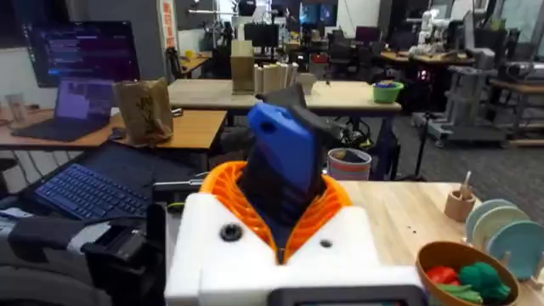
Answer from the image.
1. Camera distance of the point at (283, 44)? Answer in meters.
It's roughly 5.648 meters from the lens.
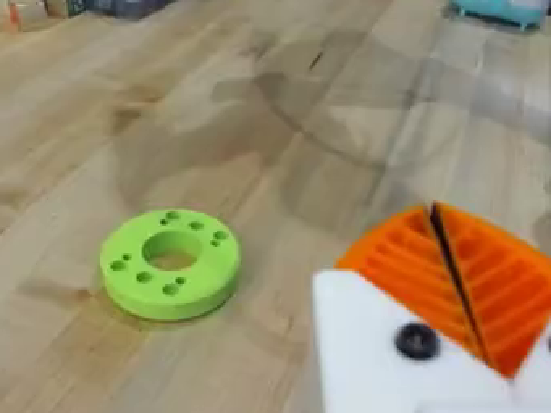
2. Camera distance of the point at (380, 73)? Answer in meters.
It's roughly 0.653 meters from the lens.
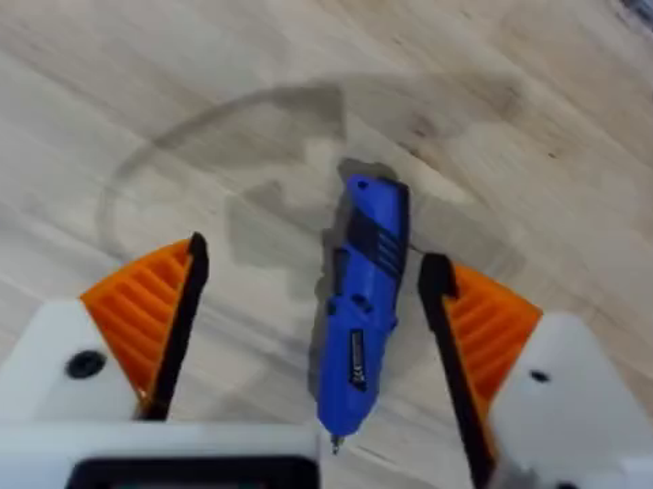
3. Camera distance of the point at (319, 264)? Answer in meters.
It's roughly 0.380 meters from the lens.
